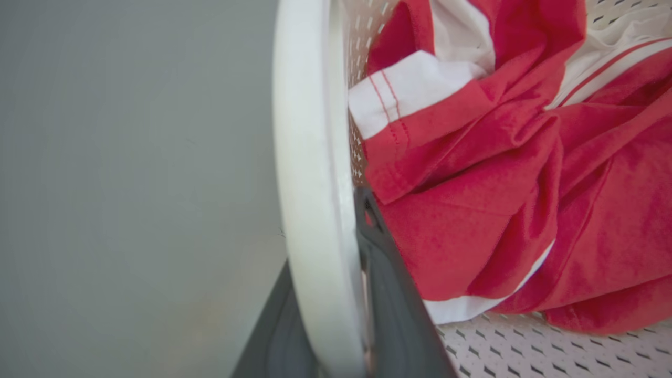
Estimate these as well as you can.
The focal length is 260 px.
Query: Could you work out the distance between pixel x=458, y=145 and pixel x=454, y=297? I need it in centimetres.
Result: Approximately 7.1 centimetres.
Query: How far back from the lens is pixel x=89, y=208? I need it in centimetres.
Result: Approximately 19.1 centimetres.
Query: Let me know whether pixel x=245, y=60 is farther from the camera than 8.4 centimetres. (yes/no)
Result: Yes.
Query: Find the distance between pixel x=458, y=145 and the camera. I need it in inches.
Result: Approximately 4.2 inches.
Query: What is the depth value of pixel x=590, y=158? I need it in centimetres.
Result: Approximately 11.5 centimetres.
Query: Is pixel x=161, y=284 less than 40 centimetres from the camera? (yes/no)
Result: Yes.
